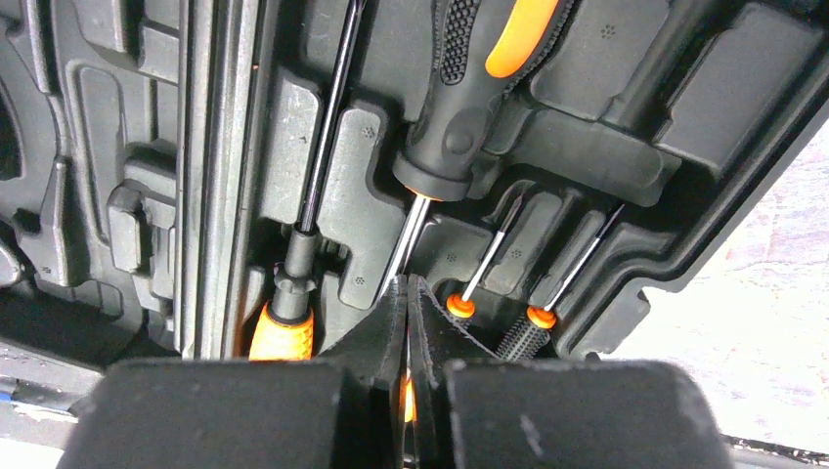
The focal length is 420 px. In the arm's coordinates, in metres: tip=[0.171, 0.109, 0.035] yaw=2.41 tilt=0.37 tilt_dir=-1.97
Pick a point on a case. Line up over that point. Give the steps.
Case: pixel (635, 147)
Where the gripper would land: (412, 270)
Gap right in the image ≈ 0.070 m
Gap up in the image ≈ 0.047 m
Image right, in the arm's axes = (cos(yaw), sin(yaw)) = (cos(2.41), sin(2.41)) = (-0.744, 0.668)
Image up, in the arm's axes = (-sin(yaw), cos(yaw)) = (-0.668, -0.744)
Move = gap right * image right + gap up * image up = 0.070 * (-0.744, 0.668) + 0.047 * (-0.668, -0.744) = (-0.083, 0.012) m
Goal = tip + move = (0.171, 0.109) + (-0.083, 0.012) = (0.088, 0.121) m
Distance to move = sqrt((-0.083)^2 + 0.012^2) = 0.084 m
Lined up already (within 0.02 m)? 0.084 >= 0.02, so no
